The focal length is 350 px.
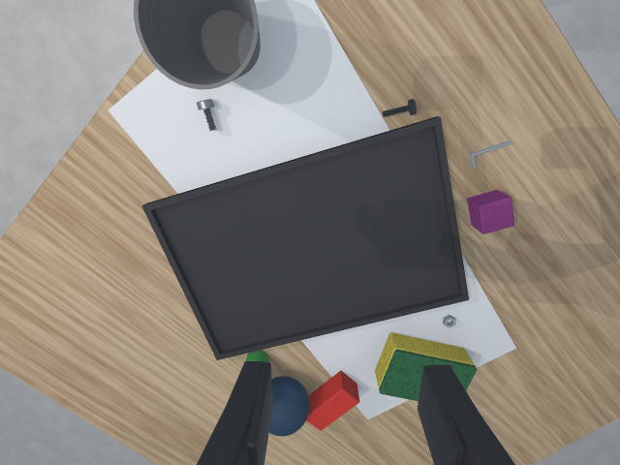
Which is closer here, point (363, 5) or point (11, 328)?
point (363, 5)

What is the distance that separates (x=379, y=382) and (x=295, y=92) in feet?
1.121

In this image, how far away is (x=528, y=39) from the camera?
0.318 m

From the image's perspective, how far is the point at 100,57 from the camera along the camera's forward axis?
1.007 m

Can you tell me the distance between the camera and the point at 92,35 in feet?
3.239

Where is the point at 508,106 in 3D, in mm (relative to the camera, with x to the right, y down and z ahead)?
(191, -122, 338)

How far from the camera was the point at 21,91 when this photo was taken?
1.042 m

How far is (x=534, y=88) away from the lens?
33.2 centimetres

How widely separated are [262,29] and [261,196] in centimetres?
15.4

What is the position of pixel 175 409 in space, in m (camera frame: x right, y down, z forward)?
(-0.184, 0.243, 0.482)

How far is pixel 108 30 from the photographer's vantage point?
0.983 meters

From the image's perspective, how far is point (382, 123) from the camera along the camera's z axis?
343 millimetres

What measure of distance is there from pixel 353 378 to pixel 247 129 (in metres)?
0.334

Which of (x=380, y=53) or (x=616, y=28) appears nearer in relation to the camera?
(x=380, y=53)

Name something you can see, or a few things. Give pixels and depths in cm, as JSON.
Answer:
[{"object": "sponge", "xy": [410, 361], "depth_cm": 40.0}, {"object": "cube", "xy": [491, 211], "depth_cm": 34.4}, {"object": "bolt", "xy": [403, 108], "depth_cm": 32.9}, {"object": "cup", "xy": [199, 39], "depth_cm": 31.3}, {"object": "tray", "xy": [318, 241], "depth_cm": 38.5}, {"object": "nut", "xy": [449, 324], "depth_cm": 42.2}]

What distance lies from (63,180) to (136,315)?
17.3 centimetres

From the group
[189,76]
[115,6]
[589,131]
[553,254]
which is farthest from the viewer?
[115,6]

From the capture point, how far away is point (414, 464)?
0.518 m
